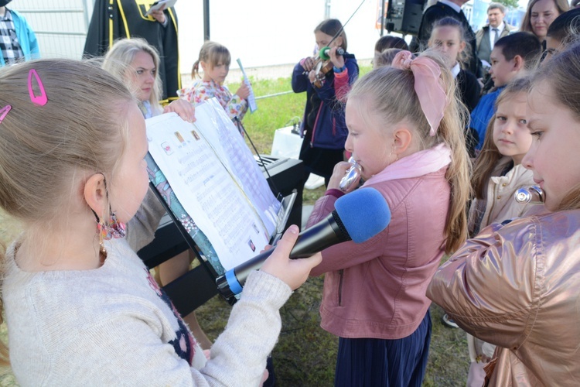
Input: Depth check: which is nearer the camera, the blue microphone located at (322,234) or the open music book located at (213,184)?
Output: The blue microphone.
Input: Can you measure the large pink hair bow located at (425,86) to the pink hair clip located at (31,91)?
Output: 64.3cm.
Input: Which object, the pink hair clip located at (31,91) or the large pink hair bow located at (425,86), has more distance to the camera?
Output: The large pink hair bow.
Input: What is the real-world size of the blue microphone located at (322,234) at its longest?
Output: 26.0cm.
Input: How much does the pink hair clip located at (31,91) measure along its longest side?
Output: 4.5cm.
